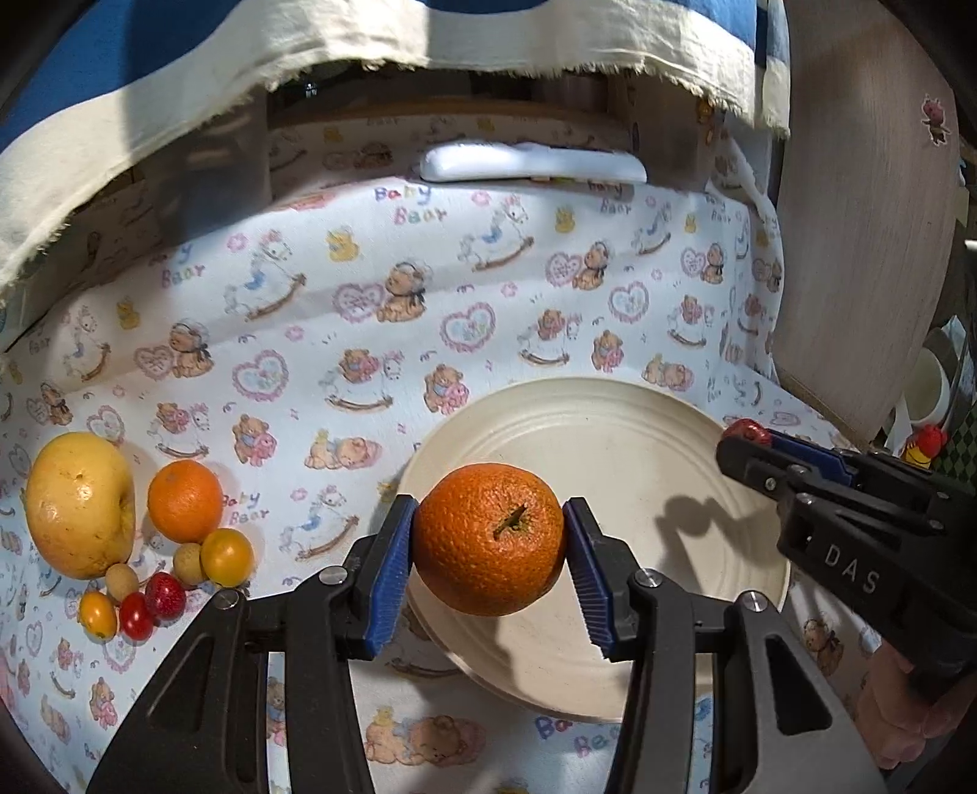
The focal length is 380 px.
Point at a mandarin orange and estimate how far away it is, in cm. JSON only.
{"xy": [486, 535], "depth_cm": 9.6}
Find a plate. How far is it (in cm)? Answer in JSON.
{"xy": [626, 447], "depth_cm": 21.4}
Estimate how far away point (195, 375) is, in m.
0.17
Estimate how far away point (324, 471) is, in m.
0.21
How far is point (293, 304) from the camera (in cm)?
17.7
